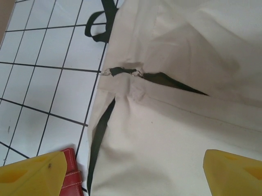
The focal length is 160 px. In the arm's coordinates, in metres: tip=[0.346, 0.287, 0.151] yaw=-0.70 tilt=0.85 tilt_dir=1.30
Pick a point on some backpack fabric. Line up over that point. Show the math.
Backpack fabric: pixel (184, 134)
Spot straight below the gripper: (174, 153)
Gap right in the image ≈ 0.014 m
Gap up in the image ≈ 0.020 m
Image right, in the arm's axes = (cos(yaw), sin(yaw)) = (cos(-0.70), sin(-0.70)) = (0.765, -0.644)
Image up, in the arm's axes = (-sin(yaw), cos(yaw)) = (0.644, 0.765)
Move = gap right * image right + gap up * image up = 0.014 * (0.765, -0.644) + 0.020 * (0.644, 0.765) = (0.024, 0.006) m
Goal = tip + move = (0.346, 0.287) + (0.024, 0.006) = (0.370, 0.293) m
Length of the move = sqrt(0.024^2 + 0.006^2) = 0.025 m
Lined up already (within 0.02 m)? 0.025 >= 0.02, so no
